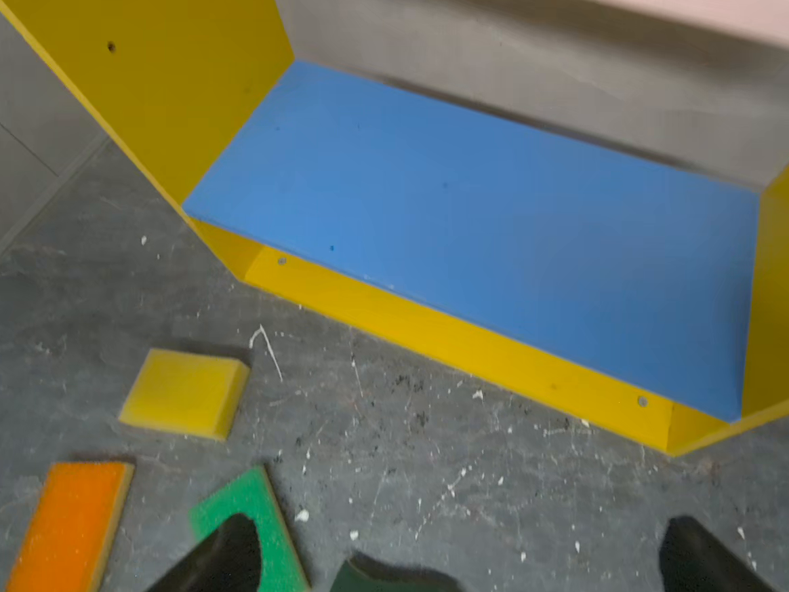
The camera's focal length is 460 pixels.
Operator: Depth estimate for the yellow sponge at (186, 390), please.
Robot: The camera is 453 millimetres from the yellow sponge at (186, 390).
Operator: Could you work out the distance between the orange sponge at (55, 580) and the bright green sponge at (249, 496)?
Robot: About 168 millimetres, straight-line.
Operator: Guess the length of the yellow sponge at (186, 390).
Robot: 104 millimetres.
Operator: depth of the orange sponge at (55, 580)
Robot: 392 millimetres.
